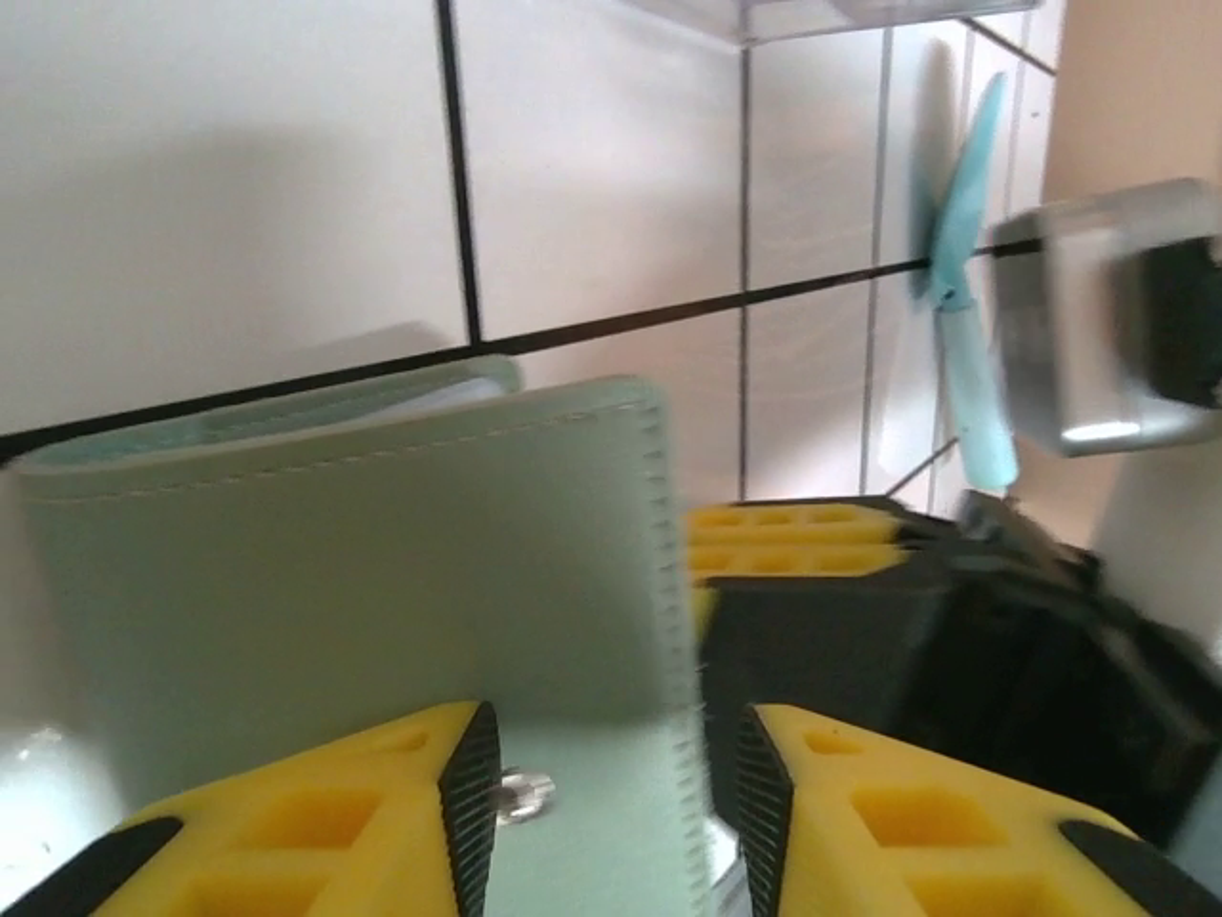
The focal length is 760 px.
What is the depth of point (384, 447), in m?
0.08
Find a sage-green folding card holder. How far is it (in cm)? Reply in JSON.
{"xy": [281, 574], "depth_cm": 8.5}
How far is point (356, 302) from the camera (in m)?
0.12
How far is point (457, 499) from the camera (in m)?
0.08
